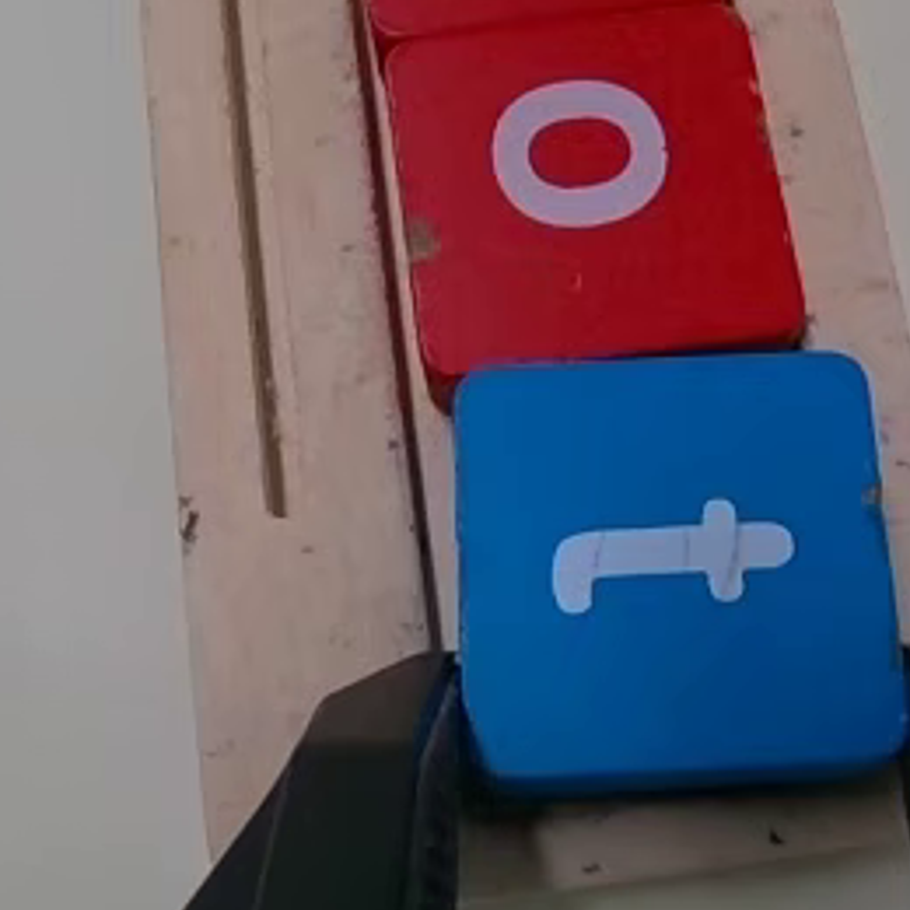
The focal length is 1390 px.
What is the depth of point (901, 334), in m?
0.119
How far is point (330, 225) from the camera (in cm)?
11.9
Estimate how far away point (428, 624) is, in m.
0.108
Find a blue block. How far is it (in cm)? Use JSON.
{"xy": [673, 533], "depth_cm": 9.4}
